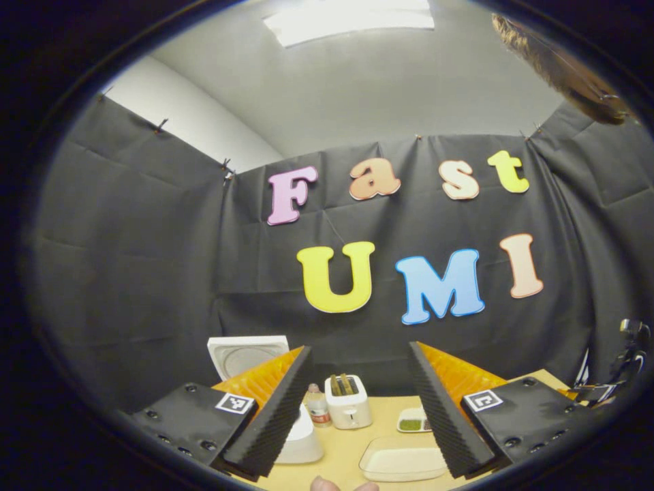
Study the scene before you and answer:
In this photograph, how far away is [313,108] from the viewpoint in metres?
2.268

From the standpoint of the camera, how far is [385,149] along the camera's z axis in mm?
1073

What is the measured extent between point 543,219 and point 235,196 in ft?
5.794

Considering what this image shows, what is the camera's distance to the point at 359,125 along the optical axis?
2518mm

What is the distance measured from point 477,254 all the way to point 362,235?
530 mm

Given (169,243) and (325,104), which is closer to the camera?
(169,243)

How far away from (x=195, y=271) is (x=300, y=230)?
25.10 inches

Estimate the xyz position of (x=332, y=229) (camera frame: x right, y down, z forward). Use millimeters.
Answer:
(24, -88, 1050)

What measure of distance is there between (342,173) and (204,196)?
86.6cm

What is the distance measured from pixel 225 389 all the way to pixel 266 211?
1.214 meters

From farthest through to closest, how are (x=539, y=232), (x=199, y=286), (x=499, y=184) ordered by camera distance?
(x=199, y=286) > (x=499, y=184) > (x=539, y=232)

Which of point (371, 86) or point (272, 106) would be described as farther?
point (272, 106)

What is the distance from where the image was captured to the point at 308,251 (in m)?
1.042

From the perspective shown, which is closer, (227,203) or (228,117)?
(227,203)

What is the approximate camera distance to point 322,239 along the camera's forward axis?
3.453 ft

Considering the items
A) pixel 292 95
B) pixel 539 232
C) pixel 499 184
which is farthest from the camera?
pixel 292 95

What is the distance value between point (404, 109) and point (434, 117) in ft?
1.404

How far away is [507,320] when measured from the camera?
63.4 centimetres

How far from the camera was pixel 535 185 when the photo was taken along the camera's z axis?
64.4 centimetres

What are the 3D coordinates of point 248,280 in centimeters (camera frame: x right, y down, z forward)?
(-42.4, 20.8, 109.7)

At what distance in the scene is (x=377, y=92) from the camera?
189.0 cm

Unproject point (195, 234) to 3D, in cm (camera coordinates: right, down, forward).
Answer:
(-75.6, -7.4, 108.6)

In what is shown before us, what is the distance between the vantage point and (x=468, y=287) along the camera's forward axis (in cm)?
75.4
